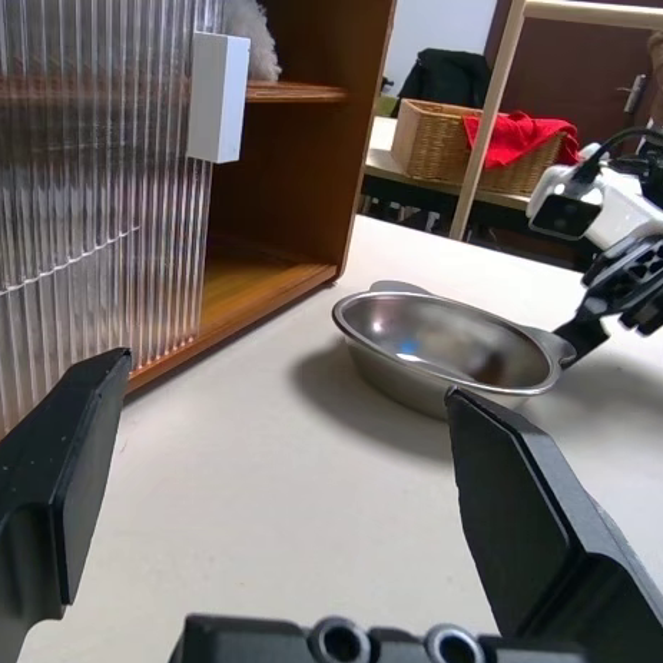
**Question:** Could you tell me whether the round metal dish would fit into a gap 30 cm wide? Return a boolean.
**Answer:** True

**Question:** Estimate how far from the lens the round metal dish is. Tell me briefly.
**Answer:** Close to 41.1 cm.

